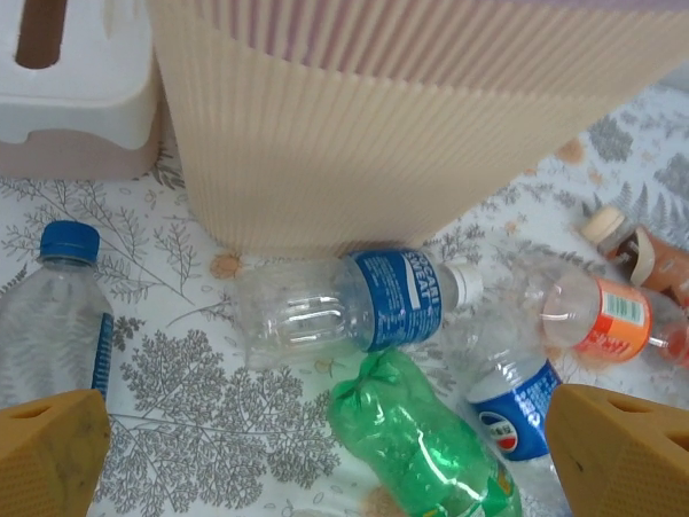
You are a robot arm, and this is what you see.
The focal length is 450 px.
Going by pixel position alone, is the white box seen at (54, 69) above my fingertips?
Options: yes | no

yes

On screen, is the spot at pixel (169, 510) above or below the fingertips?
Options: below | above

below

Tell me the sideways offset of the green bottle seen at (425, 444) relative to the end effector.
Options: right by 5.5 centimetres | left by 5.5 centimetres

right by 5.5 centimetres

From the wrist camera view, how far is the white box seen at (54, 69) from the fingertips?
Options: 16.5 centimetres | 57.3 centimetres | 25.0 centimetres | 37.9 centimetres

25.0 centimetres

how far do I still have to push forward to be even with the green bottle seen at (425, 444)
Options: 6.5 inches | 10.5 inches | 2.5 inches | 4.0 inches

4.0 inches

